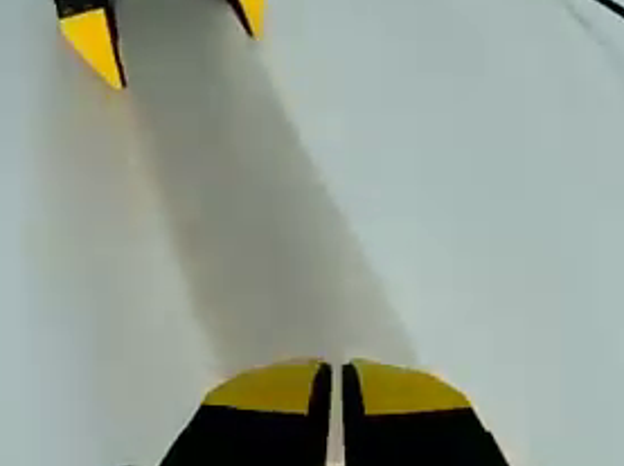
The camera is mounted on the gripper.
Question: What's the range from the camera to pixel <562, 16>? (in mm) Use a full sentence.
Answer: From the viewpoint of this photo, pixel <562, 16> is 277 millimetres away.

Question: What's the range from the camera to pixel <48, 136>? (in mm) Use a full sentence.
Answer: From the viewpoint of this photo, pixel <48, 136> is 193 millimetres away.

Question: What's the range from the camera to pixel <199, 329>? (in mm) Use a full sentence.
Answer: From the viewpoint of this photo, pixel <199, 329> is 172 millimetres away.

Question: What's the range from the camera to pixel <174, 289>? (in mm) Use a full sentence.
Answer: From the viewpoint of this photo, pixel <174, 289> is 177 millimetres away.

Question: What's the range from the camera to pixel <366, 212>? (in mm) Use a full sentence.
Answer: From the viewpoint of this photo, pixel <366, 212> is 200 millimetres away.

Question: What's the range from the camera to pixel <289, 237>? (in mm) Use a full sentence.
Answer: From the viewpoint of this photo, pixel <289, 237> is 191 millimetres away.

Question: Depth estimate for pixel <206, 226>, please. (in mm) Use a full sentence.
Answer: Along the camera's viewing axis, pixel <206, 226> is 188 millimetres out.

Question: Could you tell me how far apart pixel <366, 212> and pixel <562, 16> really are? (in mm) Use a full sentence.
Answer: Pixel <562, 16> lies at a distance from pixel <366, 212> of about 222 millimetres.

